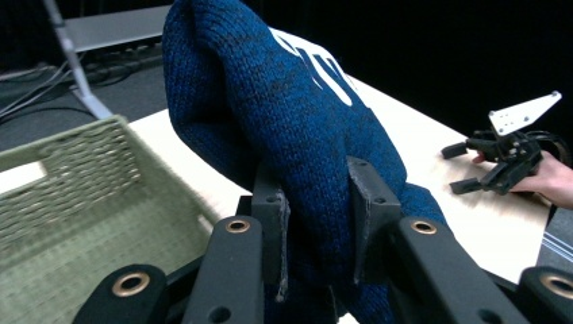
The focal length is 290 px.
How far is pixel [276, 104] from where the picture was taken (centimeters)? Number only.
8.3
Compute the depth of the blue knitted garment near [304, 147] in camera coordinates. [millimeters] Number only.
84
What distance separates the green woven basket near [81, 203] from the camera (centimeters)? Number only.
36.0
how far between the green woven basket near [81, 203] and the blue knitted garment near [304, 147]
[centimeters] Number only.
38.2
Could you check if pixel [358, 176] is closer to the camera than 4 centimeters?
no
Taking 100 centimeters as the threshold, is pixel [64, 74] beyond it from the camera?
yes
